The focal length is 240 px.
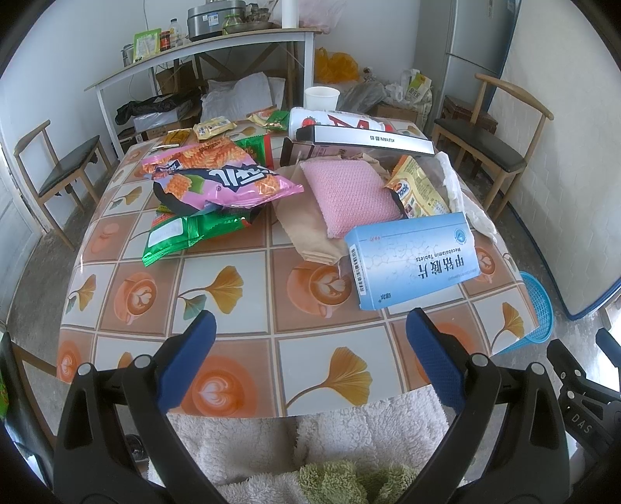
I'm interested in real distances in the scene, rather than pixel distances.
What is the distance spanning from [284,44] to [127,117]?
1.086m

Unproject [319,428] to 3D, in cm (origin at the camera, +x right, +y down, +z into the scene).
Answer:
(0.8, 16.8, 17.5)

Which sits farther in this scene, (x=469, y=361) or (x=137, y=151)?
(x=137, y=151)

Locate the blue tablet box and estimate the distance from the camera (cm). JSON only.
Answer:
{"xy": [413, 259], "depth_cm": 19.1}

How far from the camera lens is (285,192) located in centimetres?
22.7

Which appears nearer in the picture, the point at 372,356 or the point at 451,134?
the point at 372,356

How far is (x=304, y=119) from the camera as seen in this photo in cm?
37.7

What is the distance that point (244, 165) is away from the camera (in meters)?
0.258

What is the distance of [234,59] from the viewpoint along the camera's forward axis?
144.1 centimetres

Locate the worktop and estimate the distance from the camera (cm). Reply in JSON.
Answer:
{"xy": [248, 344], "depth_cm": 18.1}

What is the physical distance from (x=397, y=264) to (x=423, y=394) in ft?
0.409

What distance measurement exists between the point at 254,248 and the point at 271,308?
0.074 m

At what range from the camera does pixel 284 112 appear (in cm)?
44.5

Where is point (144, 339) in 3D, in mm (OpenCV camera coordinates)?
(-158, 88, 172)

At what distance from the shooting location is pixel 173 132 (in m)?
0.459

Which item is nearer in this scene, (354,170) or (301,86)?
(354,170)

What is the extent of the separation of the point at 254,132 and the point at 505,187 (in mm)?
1531

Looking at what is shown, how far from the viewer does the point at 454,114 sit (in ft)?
3.331

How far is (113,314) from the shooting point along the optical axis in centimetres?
18.3
